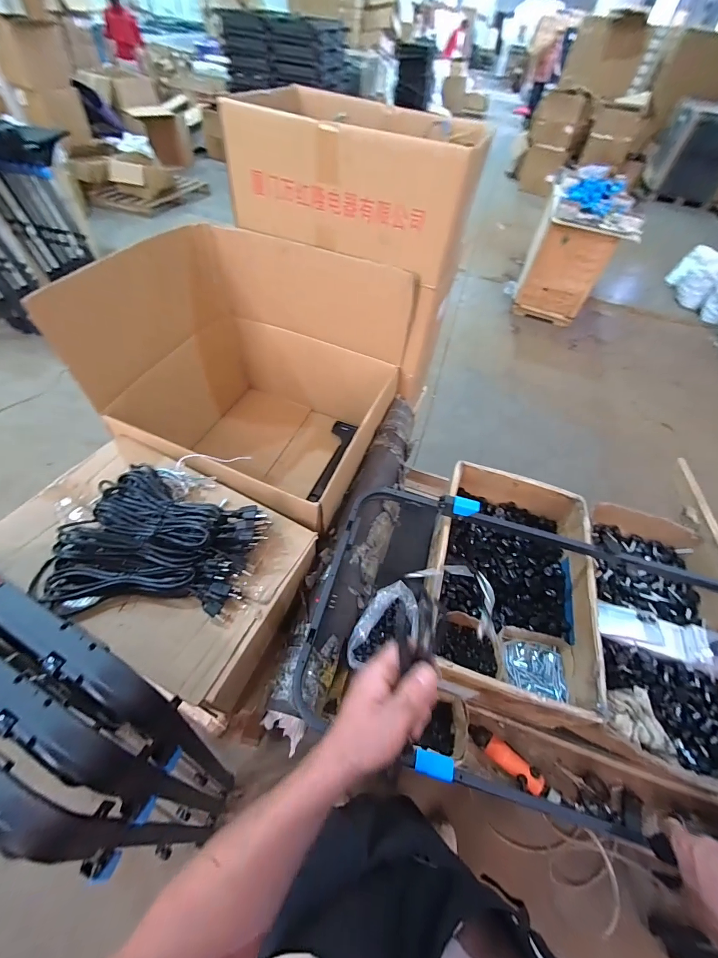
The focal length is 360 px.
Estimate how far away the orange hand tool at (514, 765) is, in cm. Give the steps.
Edge pixels: (469, 726), (547, 796)
Physical size parallel to the image plane ≈ 21.5 cm
Apparent size = √((547 - 469)² + (796 - 726)²) = 105 px
Distance = focal length × physical size / apparent size = 360 × 21.5 / 105 = 73.7 cm
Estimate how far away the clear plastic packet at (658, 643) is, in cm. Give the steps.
Edge pixels: (598, 613), (717, 656)
Physical size parallel to the image plane ≈ 29.4 cm
Apparent size = √((717 - 598)² + (656 - 613)²) = 127 px
Distance = focal length × physical size / apparent size = 360 × 29.4 / 127 = 83.3 cm
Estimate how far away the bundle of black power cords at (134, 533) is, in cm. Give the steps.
Edge pixels: (56, 536), (266, 535)
Physical size parallel to the image plane ≈ 39.2 cm
Apparent size = √((266 - 56)² + (536 - 535)²) = 210 px
Distance = focal length × physical size / apparent size = 360 × 39.2 / 210 = 67.2 cm
